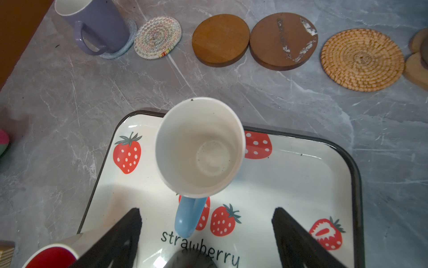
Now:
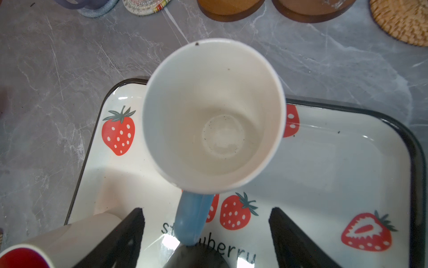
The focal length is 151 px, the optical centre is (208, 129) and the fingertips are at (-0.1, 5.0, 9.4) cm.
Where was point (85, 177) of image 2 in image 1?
[96, 193]
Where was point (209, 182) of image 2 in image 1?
[199, 191]
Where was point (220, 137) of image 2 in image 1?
[211, 158]
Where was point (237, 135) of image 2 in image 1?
[224, 157]
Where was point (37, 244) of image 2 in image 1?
[66, 243]
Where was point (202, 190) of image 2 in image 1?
[195, 195]
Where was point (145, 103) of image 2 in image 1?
[157, 138]
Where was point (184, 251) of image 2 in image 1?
[180, 256]
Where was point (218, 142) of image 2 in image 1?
[209, 162]
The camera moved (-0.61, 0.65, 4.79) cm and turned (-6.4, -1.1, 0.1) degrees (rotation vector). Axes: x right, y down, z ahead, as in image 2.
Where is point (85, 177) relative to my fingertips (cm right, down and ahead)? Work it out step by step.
In image 1: (96, 193)
Lens distortion: small
With the camera's turn undone = (96, 193) rotated by (6.4, 1.1, -0.1) degrees = (105, 173)
Parallax in x = 105 - 85 = 20 px
Pixels from centre = 105 - 208 = -103 px
Depth = (focal length · move right - pixels from centre · move ahead) / parallax = (151 · (-0.61) - (-103) · 4.79) / 20 = (-92.11 - (-493.37)) / 20 = 401.26 / 20 = 20.1 cm
Right of the camera ≈ -16.5 cm
Down from the camera ≈ 6.0 cm
From the fingertips = (right, down, depth) - fingertips = (-16.5, 6.0, 20.1) - (-0.1, 5.0, 9.4) = (-16.4, 1.0, 10.7) cm
If I closed now, would that point be between the fingertips? no
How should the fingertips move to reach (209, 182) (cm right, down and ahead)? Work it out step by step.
In image 1: (199, 191)
Lens distortion: small, but non-square pixels can throw off triangulation
Depth by eye ≈ 8.4 cm
Right of the camera = (x - centre x) · depth / focal length = (209 - 208) · 8.4 / 151 = 0.1 cm
Down from the camera = (y - centre y) · depth / focal length = (182 - 129) · 8.4 / 151 = 2.9 cm
From the fingertips = (right, down, depth) - fingertips = (0.1, 2.9, 8.4) - (-0.1, 5.0, 9.4) = (0.2, -2.1, -1.0) cm
If I closed now, would that point be between the fingertips? no
